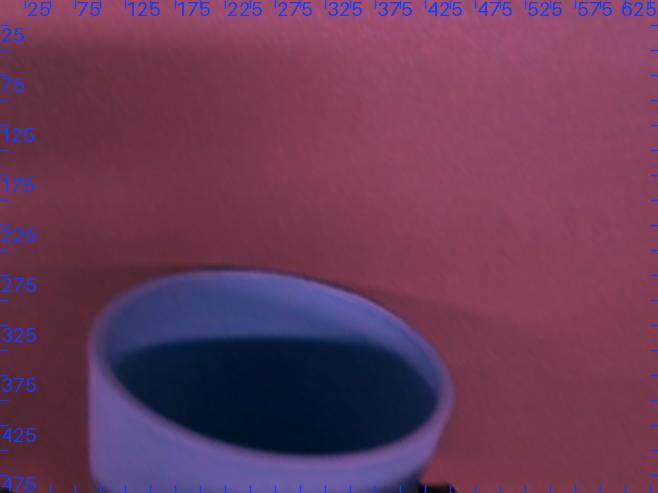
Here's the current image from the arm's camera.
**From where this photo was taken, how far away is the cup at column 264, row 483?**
About 124 millimetres

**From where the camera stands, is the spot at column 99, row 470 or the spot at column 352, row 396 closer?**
The spot at column 99, row 470

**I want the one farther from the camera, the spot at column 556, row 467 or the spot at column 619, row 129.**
The spot at column 556, row 467

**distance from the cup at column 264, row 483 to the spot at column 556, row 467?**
About 108 millimetres

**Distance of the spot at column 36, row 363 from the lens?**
About 179 millimetres

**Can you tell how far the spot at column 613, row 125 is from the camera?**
About 169 millimetres

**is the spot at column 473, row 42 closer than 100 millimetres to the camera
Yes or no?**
No

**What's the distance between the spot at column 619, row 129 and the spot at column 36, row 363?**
About 160 millimetres

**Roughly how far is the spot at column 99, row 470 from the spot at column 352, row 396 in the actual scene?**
About 68 millimetres

